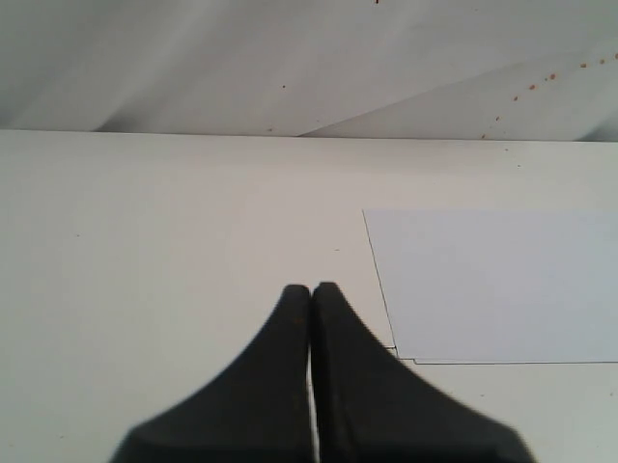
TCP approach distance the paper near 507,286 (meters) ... 0.283
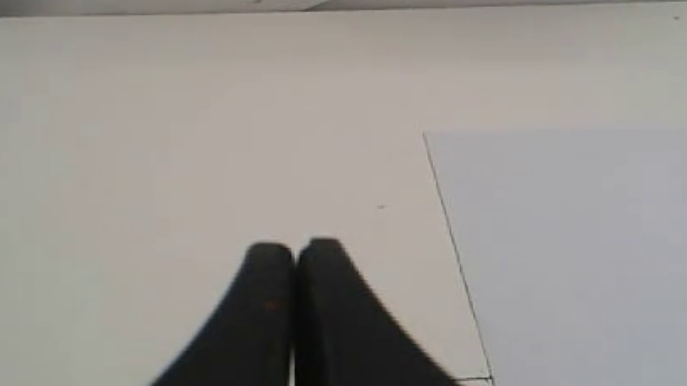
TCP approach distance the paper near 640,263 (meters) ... 0.273
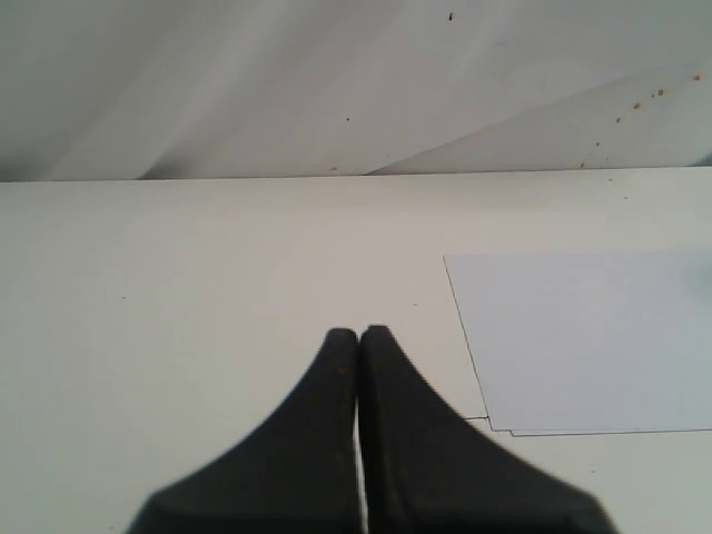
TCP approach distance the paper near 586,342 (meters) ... 0.273
